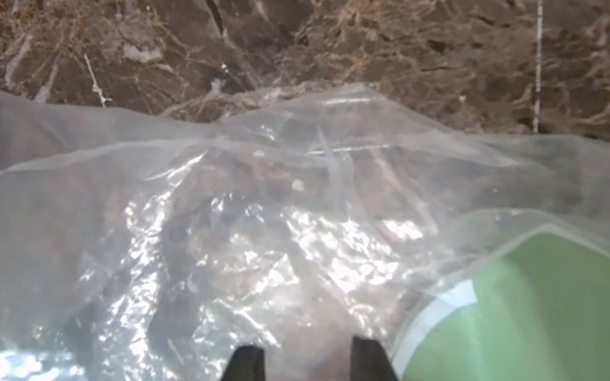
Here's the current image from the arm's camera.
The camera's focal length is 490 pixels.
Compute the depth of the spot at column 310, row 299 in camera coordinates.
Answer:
The depth is 0.159m.
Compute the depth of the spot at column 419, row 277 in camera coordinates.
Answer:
The depth is 0.145m.
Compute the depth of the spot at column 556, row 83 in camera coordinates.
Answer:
The depth is 0.121m.
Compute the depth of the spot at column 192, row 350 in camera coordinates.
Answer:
The depth is 0.179m.
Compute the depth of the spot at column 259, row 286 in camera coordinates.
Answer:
The depth is 0.164m.
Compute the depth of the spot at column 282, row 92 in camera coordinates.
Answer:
The depth is 0.147m.
